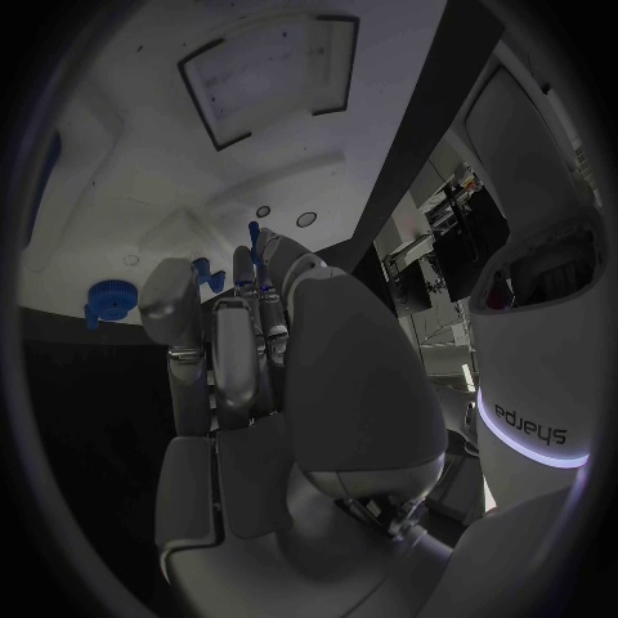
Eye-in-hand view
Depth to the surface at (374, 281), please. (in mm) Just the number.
1405
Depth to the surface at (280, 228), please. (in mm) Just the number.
169
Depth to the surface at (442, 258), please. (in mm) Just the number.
939
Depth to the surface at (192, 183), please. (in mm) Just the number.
85
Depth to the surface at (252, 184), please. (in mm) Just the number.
108
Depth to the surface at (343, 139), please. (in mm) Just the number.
102
